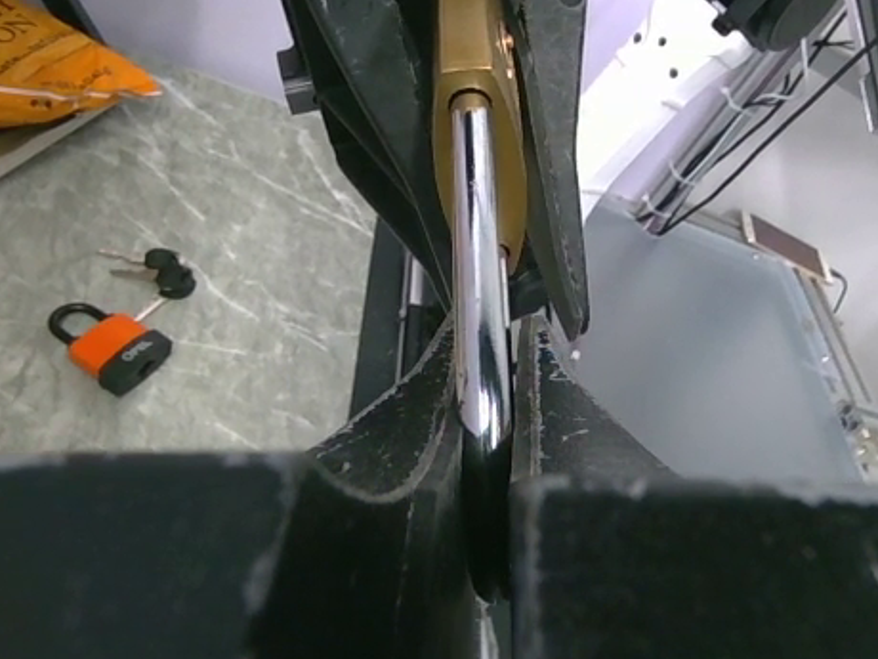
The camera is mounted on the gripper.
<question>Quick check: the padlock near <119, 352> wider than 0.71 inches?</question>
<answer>yes</answer>
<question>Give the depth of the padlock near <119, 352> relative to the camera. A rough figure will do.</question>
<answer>The depth is 46 centimeters.</answer>
